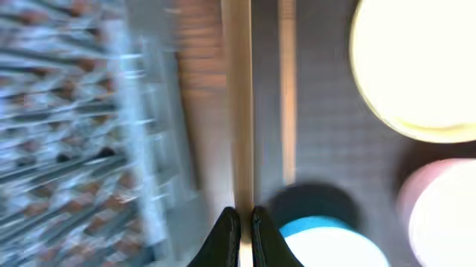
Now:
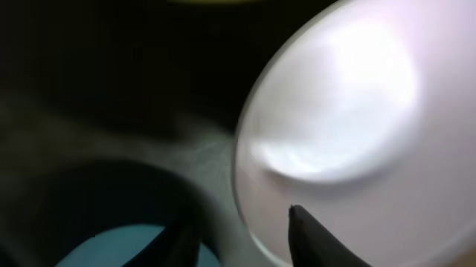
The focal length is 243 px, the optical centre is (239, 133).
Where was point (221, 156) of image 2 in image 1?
[389, 203]
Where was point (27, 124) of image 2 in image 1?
[314, 159]
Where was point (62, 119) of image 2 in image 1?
[329, 162]
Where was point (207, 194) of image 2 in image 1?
[373, 220]
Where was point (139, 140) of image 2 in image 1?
[356, 182]
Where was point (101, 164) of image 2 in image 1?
[333, 187]
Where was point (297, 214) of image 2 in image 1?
on the gripper
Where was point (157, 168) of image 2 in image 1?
[356, 198]
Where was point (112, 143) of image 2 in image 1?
[343, 179]
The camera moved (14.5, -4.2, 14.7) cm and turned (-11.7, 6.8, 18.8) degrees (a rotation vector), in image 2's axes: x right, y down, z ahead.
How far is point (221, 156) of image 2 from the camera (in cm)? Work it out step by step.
Same point in image 1: (389, 203)
Lens distortion: small
With the camera's turn undone = (389, 203) rotated by (11.7, -6.8, -18.8) degrees = (355, 107)
Disparity in x = 355 - 221 = 134 px
Pixels from centre = 355 - 239 = 116 px
Depth = (focal length * move right - pixels from centre * move ahead) / disparity = (243 * 14.5 - 116 * 14.7) / 134 = (3523.5 - 1705.2) / 134 = 1818.3 / 134 = 13.6 cm
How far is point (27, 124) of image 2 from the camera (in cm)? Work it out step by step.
Same point in image 1: (314, 159)
Lens distortion: small
With the camera's turn undone = (314, 159) rotated by (11.7, -6.8, -18.8) degrees = (281, 90)
Disparity in x = 281 - 27 = 254 px
Pixels from centre = 281 - 239 = 42 px
Depth = (focal length * move right - pixels from centre * move ahead) / disparity = (243 * 14.5 - 42 * 14.7) / 254 = (3523.5 - 617.4) / 254 = 2906.1 / 254 = 11.4 cm
